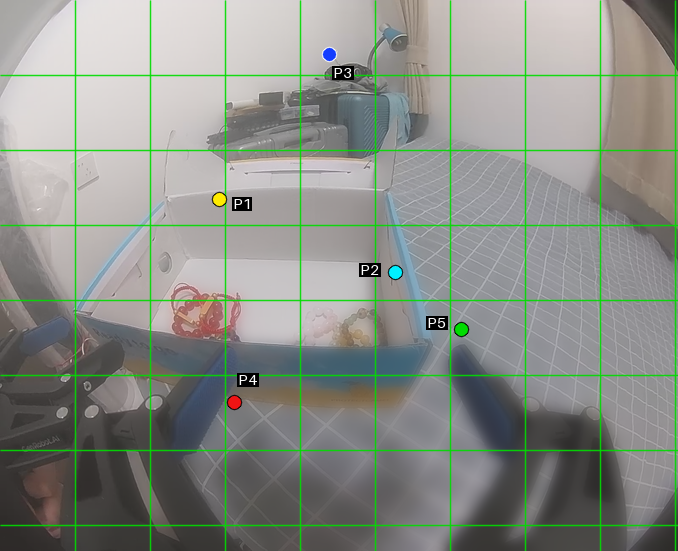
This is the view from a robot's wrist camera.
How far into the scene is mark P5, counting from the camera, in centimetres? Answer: Its depth is about 30.6cm.
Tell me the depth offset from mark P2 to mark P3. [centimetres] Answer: It's 58.8cm deeper.
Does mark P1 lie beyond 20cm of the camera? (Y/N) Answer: Y
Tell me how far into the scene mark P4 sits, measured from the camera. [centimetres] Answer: Somewhere near 23.0cm.
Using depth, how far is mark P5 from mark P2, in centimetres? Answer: Roughly 13.3cm.
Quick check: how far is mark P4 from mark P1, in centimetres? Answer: ~26.9cm
